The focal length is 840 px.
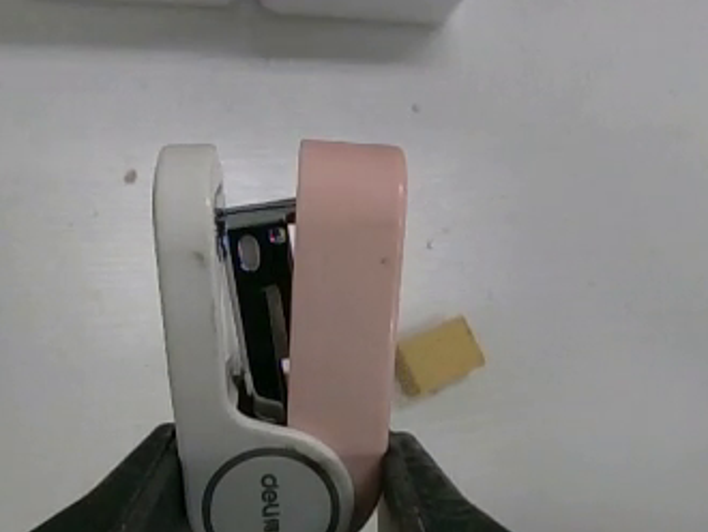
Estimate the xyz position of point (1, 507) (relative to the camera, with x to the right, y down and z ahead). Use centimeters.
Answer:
(-11.6, 7.9, 26.5)

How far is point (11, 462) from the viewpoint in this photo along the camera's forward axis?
27.1 cm

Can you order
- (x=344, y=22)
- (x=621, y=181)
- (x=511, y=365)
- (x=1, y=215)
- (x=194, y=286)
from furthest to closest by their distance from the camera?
1. (x=621, y=181)
2. (x=344, y=22)
3. (x=511, y=365)
4. (x=1, y=215)
5. (x=194, y=286)

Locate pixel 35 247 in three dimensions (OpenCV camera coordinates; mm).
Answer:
(-113, -6, 297)

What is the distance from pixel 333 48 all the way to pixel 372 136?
4.2 centimetres

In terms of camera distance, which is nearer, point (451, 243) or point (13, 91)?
point (13, 91)

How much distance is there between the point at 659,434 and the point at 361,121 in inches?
7.37

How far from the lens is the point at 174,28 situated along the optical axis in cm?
34.4

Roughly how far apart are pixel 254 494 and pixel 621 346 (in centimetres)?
28.2

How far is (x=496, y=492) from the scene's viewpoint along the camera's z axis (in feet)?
1.08

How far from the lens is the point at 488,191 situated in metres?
0.37

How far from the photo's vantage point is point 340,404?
0.408 ft

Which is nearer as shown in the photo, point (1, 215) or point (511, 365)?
point (1, 215)

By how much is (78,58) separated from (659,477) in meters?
0.29

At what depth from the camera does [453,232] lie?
14.16 inches

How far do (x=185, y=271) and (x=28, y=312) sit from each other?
7.72 inches

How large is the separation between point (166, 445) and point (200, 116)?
231 mm

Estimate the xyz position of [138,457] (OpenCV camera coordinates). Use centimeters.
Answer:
(-3.1, 2.8, 11.8)

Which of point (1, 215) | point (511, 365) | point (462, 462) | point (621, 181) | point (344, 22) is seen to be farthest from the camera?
point (621, 181)

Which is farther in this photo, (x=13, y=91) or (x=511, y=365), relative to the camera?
(x=511, y=365)

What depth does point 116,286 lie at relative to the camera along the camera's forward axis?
11.91 inches

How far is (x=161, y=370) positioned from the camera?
0.30 meters

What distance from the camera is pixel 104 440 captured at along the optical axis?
28.4 cm
